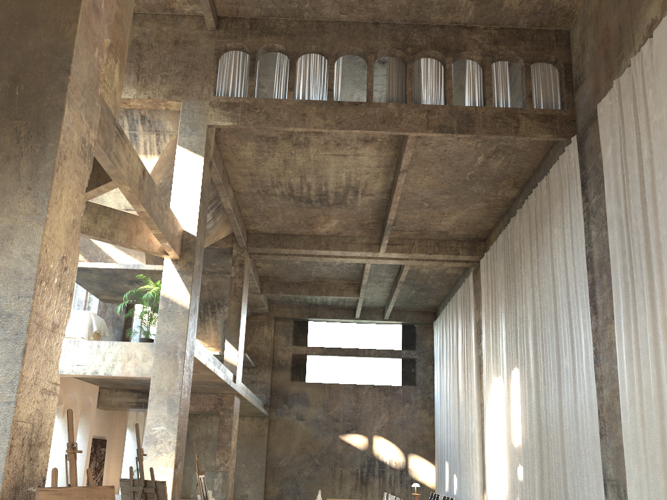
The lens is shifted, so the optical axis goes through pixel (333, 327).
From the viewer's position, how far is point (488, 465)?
57.7 ft

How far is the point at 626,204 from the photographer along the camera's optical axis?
972cm

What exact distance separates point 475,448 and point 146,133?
1387 centimetres

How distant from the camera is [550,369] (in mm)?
12949

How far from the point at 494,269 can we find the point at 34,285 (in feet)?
50.3

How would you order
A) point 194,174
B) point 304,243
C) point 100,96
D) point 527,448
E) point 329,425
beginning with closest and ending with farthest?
1. point 100,96
2. point 194,174
3. point 527,448
4. point 304,243
5. point 329,425

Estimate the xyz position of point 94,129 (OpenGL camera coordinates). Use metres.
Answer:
(-2.19, 1.81, -5.24)

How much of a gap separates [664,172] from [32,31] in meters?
8.50

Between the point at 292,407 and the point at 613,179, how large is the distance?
19.8m

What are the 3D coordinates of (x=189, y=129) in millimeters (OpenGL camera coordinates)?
(-3101, 4260, -12302)

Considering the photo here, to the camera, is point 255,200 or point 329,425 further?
point 329,425

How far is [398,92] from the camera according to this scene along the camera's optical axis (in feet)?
42.6

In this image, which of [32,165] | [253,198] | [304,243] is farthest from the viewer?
[304,243]

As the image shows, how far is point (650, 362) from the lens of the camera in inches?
347

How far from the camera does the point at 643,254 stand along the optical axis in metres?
9.12

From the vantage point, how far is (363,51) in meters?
12.8

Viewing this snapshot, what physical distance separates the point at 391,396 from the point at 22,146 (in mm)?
24304

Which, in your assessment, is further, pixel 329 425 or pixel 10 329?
pixel 329 425

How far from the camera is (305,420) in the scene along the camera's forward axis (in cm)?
2748

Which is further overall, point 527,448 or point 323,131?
point 527,448

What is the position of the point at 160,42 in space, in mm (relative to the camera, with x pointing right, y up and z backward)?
(-3865, 6367, -12795)

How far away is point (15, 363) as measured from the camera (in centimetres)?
418

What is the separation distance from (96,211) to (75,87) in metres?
6.22
